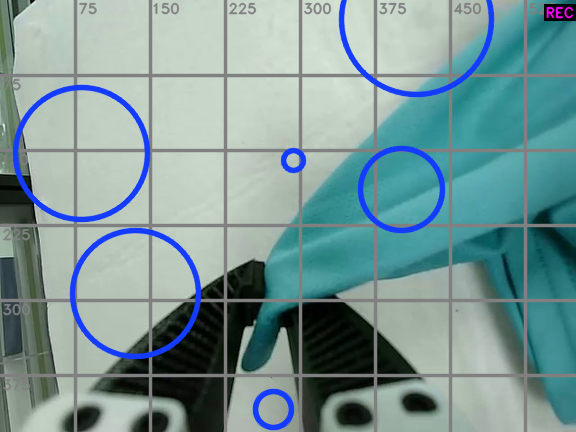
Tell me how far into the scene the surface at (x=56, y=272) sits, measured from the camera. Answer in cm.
40.8

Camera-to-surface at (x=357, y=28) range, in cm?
19.7

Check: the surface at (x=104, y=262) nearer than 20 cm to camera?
No.

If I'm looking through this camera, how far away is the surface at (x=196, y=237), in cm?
27.1

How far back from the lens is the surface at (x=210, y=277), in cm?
26.2

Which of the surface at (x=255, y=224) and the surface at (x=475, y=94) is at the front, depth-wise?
surface at (x=475, y=94)

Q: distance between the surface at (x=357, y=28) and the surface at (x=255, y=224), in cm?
11.7

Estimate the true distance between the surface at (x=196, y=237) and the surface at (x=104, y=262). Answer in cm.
12.3

